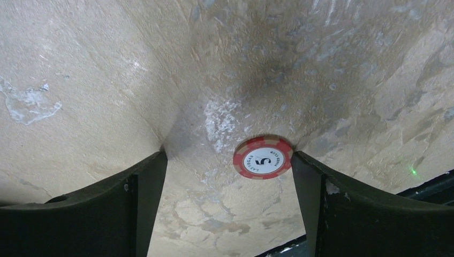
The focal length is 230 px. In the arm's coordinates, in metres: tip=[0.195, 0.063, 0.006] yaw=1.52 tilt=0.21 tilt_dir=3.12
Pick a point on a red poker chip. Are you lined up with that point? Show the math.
Red poker chip: at (262, 155)
Spot straight below the gripper: (228, 153)
Offset right in the image ≈ 0.021 m
Offset up in the image ≈ 0.000 m
Image right, in the arm's axes = (cos(yaw), sin(yaw)) = (cos(1.52), sin(1.52)) = (0.051, 0.999)
Image up, in the arm's axes = (-sin(yaw), cos(yaw)) = (-0.999, 0.051)
Move = offset right × image right + offset up × image up = 0.021 × (0.051, 0.999) + 0.000 × (-0.999, 0.051) = (0.001, 0.021) m
Goal = tip + move = (0.195, 0.063) + (0.001, 0.021) = (0.196, 0.084) m
Distance to move = √(0.001² + 0.021²) = 0.021 m
Lined up (within 0.02 m)? 0.021 ≥ 0.02, so no
